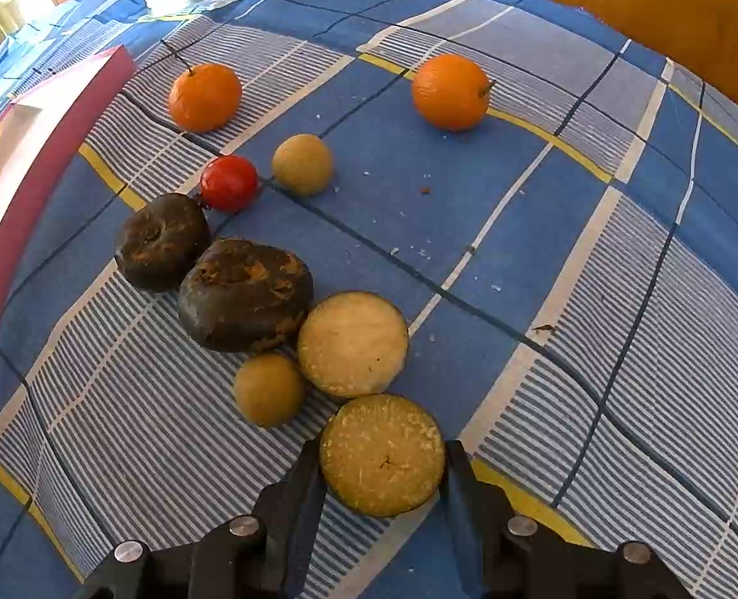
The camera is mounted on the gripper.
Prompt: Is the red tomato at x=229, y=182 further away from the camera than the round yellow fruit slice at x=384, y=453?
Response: yes

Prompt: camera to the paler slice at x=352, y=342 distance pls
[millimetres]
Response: 116 mm

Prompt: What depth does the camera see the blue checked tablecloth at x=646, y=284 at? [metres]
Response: 0.143 m

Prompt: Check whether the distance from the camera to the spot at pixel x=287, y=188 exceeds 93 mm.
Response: yes

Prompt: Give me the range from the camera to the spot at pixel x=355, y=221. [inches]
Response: 6.4 in

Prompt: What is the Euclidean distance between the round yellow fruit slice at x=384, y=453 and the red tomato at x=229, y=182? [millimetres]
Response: 124 mm

